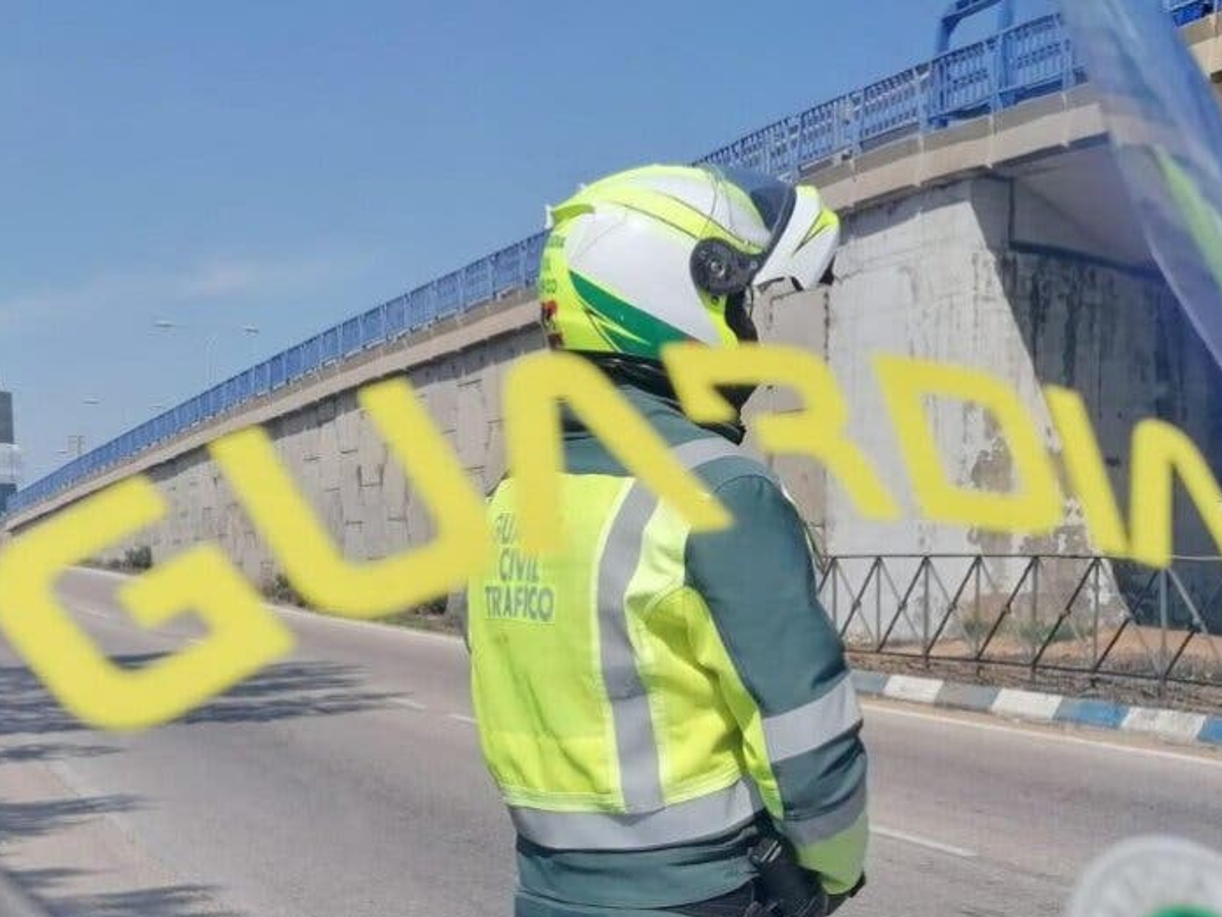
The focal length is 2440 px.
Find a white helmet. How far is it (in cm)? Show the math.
Pixel: (675, 257)
Endpoints: (541, 292), (838, 215)
Span in the image = √((838 - 541)² + (292 - 215)²) = 307 px
Physical span ≈ 34.6 cm
Depth = focal length · physical span / span in the image = 2440 · 34.6 / 307 = 275.0 cm
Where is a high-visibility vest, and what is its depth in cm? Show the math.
Pixel: (610, 677)
Endpoints: (567, 475), (643, 845)
Span in the image = √((643 - 567)² + (845 - 475)²) = 378 px
Physical span ≈ 46.3 cm
Depth = focal length · physical span / span in the image = 2440 · 46.3 / 378 = 298.9 cm
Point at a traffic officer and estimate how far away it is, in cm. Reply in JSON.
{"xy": [661, 731], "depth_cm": 303.8}
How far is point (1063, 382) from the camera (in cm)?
251.6
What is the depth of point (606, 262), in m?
2.736
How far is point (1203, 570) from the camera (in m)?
2.520
